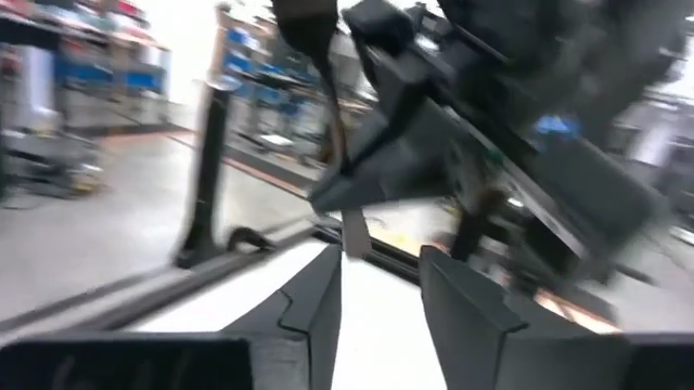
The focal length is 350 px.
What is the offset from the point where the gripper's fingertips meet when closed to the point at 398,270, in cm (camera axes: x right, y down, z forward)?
(7.3, 10.5, 49.6)

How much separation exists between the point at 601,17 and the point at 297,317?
0.561 ft

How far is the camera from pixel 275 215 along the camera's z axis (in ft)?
9.102

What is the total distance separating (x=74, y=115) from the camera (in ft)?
10.623

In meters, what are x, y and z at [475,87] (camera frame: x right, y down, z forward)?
(0.055, -0.049, 0.154)

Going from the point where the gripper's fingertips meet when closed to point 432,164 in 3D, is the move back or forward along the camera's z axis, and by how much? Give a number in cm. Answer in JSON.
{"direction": "forward", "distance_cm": 5.4}

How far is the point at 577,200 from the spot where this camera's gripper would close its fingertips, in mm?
69

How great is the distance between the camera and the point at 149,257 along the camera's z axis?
1.875 m

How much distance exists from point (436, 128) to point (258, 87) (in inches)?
188.26

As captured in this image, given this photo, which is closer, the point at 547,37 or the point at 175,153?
the point at 547,37

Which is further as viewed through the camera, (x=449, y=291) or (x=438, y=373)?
(x=438, y=373)

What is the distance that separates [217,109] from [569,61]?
1.683 meters

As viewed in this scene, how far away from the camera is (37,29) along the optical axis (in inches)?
91.50

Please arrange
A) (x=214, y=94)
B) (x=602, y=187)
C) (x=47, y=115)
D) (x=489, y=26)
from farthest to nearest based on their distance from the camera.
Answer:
(x=47, y=115) → (x=214, y=94) → (x=489, y=26) → (x=602, y=187)

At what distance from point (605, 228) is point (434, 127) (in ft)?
0.251

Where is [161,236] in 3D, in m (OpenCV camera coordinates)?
(-1.137, 0.231, 2.103)

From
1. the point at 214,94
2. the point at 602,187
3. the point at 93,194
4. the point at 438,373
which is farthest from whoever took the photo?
the point at 93,194

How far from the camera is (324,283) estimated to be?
0.077m

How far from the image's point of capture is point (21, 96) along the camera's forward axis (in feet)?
8.611

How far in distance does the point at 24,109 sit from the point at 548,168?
3670mm

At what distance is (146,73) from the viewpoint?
4.202m

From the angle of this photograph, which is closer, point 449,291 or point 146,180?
point 449,291

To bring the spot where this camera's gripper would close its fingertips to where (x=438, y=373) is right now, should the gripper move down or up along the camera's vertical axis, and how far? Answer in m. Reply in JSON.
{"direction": "down", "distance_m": 0.183}

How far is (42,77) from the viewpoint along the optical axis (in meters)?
2.666

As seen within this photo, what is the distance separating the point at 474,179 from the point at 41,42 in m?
3.278

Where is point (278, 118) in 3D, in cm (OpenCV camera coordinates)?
(-96.7, -107.2, 472.3)

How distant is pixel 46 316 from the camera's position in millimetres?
1350
